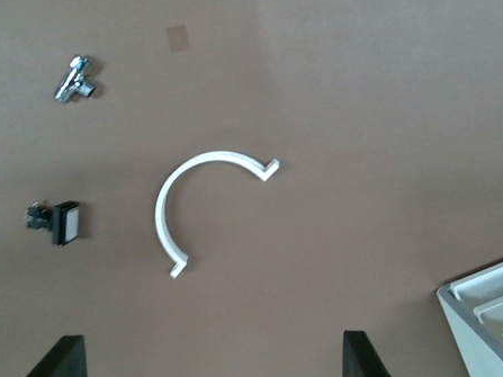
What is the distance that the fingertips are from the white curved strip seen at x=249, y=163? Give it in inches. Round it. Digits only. 15
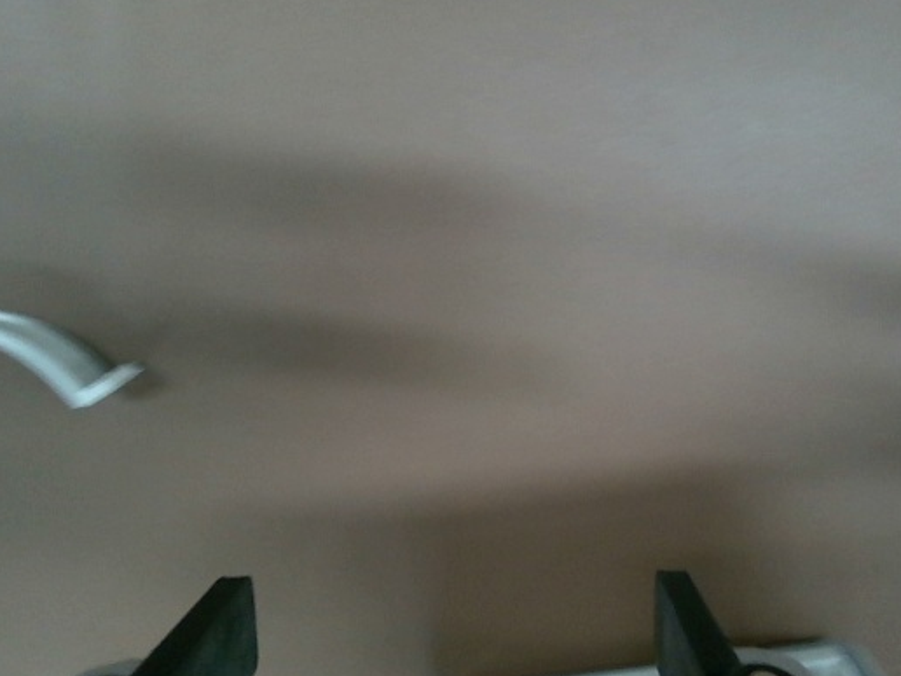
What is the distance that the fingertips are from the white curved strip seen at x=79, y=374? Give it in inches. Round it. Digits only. 12
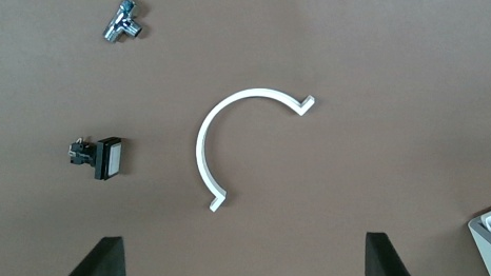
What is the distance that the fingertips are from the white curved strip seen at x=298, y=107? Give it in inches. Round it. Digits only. 15
